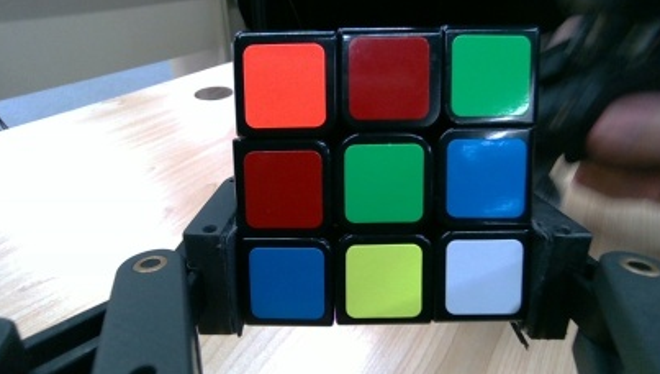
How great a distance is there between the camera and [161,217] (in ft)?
0.864

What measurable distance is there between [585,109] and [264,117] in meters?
0.163

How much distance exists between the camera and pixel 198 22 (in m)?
1.652

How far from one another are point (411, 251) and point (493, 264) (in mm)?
18

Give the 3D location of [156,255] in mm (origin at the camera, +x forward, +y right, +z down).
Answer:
(74, -36, 14)

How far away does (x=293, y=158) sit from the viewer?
0.075 m

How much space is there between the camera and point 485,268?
0.248ft

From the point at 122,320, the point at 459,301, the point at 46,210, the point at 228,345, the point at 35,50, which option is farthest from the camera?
the point at 35,50

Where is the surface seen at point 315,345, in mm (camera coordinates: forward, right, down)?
(185, -8, 83)

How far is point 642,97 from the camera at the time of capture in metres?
0.157

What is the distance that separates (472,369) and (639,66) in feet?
0.529

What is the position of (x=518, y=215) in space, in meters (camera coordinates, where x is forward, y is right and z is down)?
(0.075, 0.040, 0.006)

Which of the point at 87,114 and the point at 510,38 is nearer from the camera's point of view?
the point at 510,38

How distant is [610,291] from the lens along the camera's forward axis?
0.200ft

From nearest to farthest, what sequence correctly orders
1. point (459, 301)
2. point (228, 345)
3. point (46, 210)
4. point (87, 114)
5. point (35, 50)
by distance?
point (459, 301), point (228, 345), point (46, 210), point (87, 114), point (35, 50)

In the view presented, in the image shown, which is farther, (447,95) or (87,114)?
(87,114)

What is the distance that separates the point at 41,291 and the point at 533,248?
0.256 meters

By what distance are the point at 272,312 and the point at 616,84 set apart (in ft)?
0.596

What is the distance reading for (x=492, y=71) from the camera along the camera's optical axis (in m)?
0.071

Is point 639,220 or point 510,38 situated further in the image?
point 639,220

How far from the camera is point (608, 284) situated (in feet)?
0.203

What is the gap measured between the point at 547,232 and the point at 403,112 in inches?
1.53

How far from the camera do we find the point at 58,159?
0.323 meters
